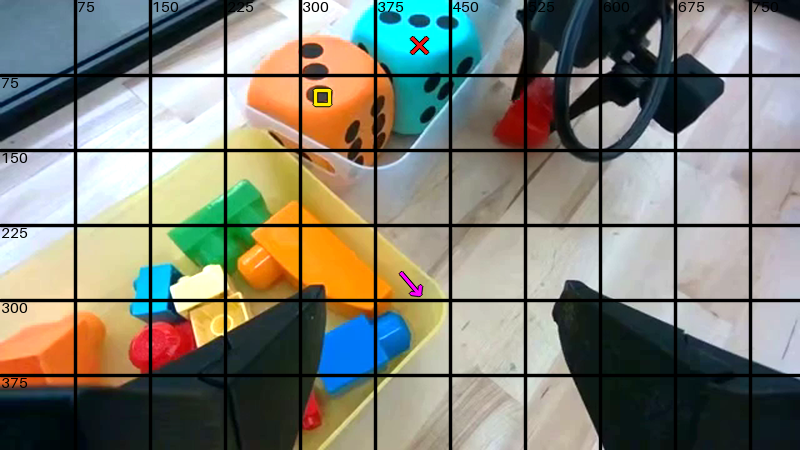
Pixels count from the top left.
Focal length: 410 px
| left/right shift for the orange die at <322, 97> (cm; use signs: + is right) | -6.2 |
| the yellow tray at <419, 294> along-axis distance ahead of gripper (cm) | 11.8 |
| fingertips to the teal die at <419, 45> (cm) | 23.2 |
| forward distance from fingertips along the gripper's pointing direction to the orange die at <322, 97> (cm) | 17.5 |
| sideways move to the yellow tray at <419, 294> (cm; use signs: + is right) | -0.1 |
